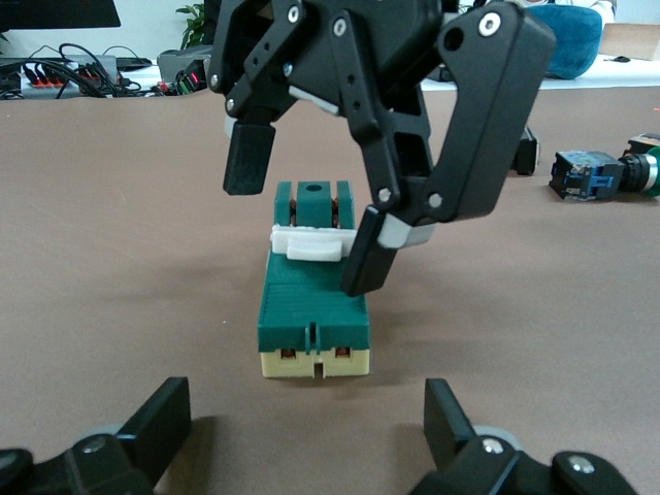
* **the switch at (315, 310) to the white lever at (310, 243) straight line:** 3.0 centimeters
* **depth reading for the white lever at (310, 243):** 17.1 centimeters
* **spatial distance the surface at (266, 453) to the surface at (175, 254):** 15.2 centimeters
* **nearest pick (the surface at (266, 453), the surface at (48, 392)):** The surface at (266, 453)
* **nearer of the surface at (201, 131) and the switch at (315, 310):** The switch at (315, 310)
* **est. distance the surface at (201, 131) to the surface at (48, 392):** 39.6 centimeters
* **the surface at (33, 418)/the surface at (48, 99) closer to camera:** The surface at (33, 418)
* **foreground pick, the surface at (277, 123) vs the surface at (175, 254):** The surface at (175, 254)
